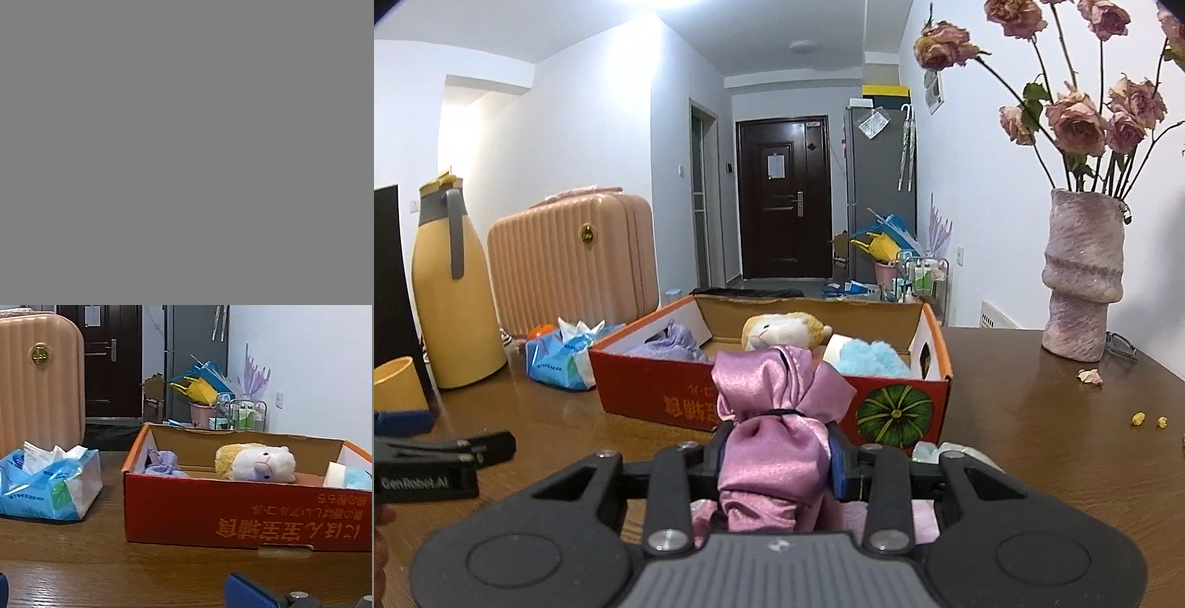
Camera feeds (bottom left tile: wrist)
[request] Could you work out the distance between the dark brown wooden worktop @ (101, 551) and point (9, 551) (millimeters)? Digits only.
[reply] 88
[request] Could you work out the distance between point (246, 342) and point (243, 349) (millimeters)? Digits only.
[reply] 103
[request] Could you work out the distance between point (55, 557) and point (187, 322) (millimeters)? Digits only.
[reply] 2911
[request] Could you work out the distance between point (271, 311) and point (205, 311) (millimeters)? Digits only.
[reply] 1050
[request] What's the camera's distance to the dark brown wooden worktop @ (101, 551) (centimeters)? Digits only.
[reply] 29.6
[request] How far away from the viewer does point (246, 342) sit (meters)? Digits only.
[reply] 2.476
